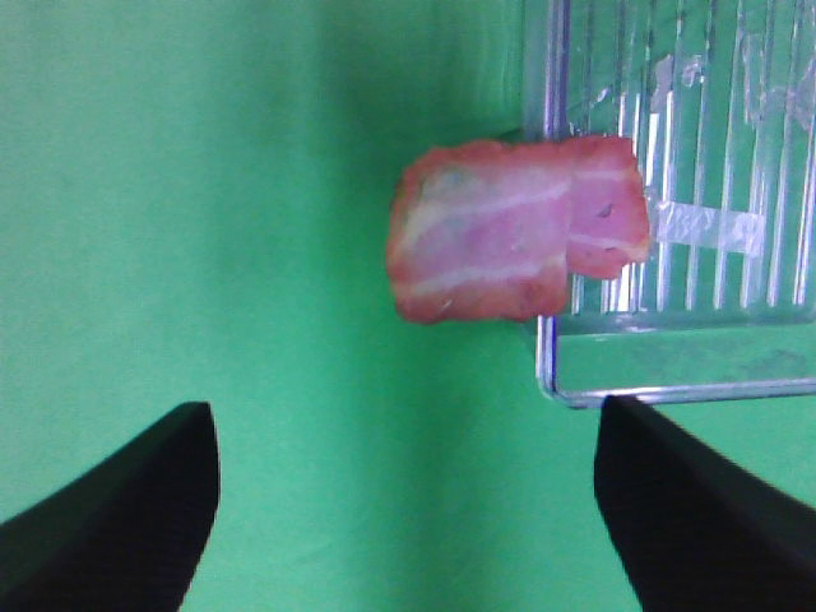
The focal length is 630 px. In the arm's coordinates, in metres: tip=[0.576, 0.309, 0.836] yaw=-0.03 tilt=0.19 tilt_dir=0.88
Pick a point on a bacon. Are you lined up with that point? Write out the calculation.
Bacon: pixel (494, 219)
Where the gripper would land: (365, 303)
Error right in the picture ~ 0.027 m
Error up in the picture ~ 0.038 m
Picture right, in the arm's axes = (cos(yaw), sin(yaw)) = (cos(-0.03), sin(-0.03)) = (1.000, -0.030)
Picture up, in the arm's axes = (-sin(yaw), cos(yaw)) = (0.030, 1.000)
Move = error right * picture right + error up * picture up = 0.027 * (1.000, -0.030) + 0.038 * (0.030, 1.000) = (0.028, 0.037) m
Target = tip + move = (0.576, 0.309) + (0.028, 0.037) = (0.604, 0.346) m
Distance to move = sqrt(0.028**2 + 0.037**2) = 0.046 m
Lined up (within 0.02 m)? 0.046 >= 0.02, so no
